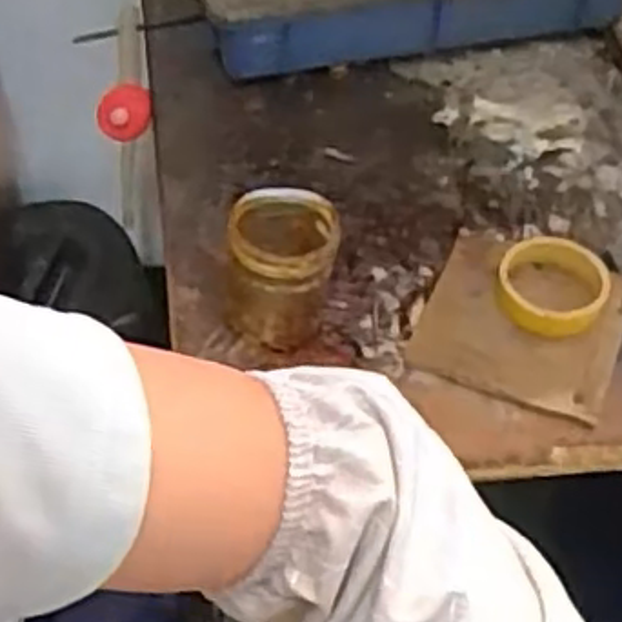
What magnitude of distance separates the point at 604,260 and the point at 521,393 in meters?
0.165

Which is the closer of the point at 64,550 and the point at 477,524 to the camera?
the point at 64,550

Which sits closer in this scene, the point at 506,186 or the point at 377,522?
the point at 377,522

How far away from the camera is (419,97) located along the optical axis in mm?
1076

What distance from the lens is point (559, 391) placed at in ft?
2.705

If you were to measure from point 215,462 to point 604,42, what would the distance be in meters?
0.972

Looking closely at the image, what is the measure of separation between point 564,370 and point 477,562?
547 mm

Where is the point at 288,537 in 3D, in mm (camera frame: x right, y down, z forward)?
(-7, 69, 305)

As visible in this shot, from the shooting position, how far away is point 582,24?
111.3 cm

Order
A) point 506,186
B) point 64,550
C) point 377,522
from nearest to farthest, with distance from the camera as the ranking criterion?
point 64,550 → point 377,522 → point 506,186

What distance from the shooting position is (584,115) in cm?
107.8

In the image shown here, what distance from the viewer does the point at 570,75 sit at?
1.116 metres

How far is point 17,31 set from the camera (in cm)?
136.5

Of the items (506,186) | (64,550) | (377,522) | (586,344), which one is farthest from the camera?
(506,186)

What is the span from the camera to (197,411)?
297mm

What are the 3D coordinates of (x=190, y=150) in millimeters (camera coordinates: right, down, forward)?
(-116, -151, 992)

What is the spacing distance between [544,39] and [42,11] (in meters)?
0.629

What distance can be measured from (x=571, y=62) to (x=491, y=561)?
90.2 centimetres

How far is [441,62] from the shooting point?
3.587ft

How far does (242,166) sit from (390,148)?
0.480ft

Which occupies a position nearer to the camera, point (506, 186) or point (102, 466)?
point (102, 466)

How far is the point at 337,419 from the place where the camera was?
0.319m

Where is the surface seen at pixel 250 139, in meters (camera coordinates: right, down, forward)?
(-0.060, -0.163, 1.010)
